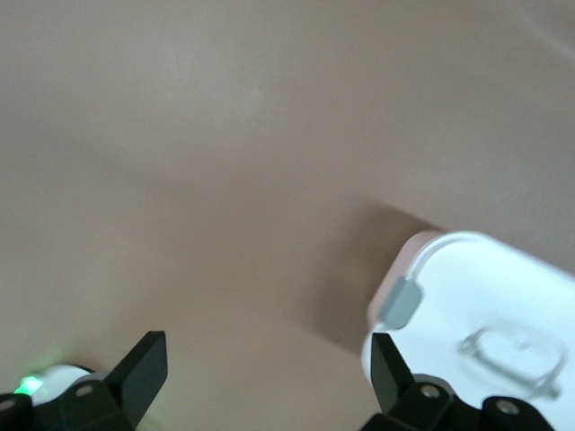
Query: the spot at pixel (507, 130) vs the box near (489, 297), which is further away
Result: The spot at pixel (507, 130).
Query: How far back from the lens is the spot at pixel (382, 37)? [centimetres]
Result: Around 51.5 cm.
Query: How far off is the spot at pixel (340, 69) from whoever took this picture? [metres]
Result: Around 0.527 m.
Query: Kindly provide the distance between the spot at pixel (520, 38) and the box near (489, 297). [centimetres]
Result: Around 38.0 cm.
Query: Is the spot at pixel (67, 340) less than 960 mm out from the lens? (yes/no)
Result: Yes.
